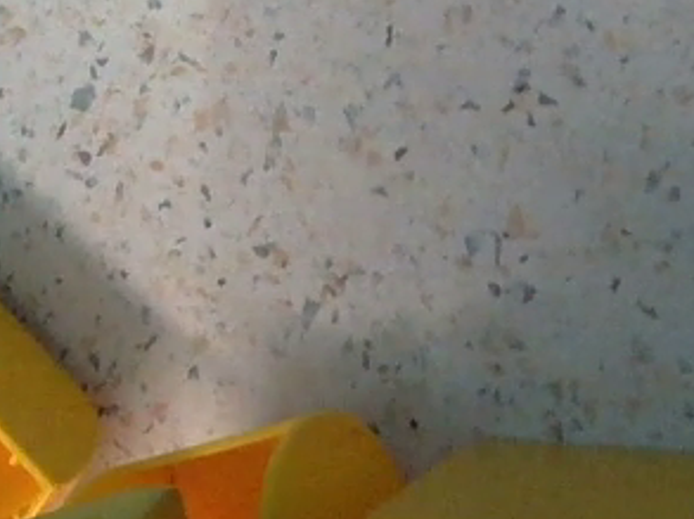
The spot at [46, 162] — depth? Tell me briefly. Answer: Close to 163 mm.
what is distance between the spot at [124, 368] and the spot at [46, 162]
Tell me briefly. Answer: Estimated: 37 mm.
What's the z-distance of the spot at [572, 72] from the camera? Tell me briefly. Answer: Maybe 123 mm.
Guess how far the spot at [209, 498] is from the lens. Tell me briefly. Answer: 118 mm from the camera.
I'm checking: the spot at [124, 368] further than 100 mm from the camera? (Y/N) Answer: Y.
